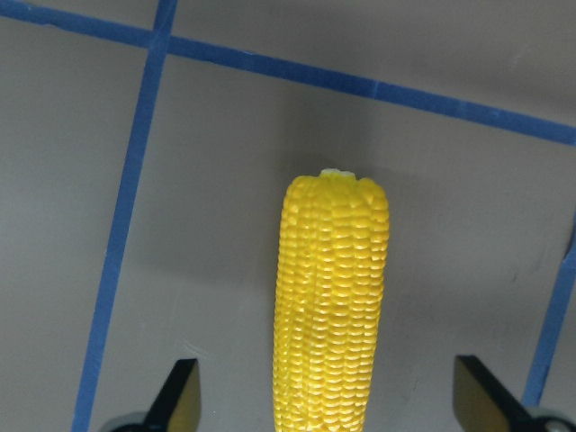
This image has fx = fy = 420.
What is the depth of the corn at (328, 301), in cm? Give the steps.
True span: about 4.8 cm
Opposite edges: (275, 298), (380, 305)
Apparent span = sqrt((380 - 275)^2 + (305 - 298)^2) = 105 px
Distance = focal length * true span / apparent span = 420 * 4.8 / 105 = 19.2 cm
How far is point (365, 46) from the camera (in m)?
0.215
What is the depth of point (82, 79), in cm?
22.1
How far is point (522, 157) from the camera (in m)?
0.215
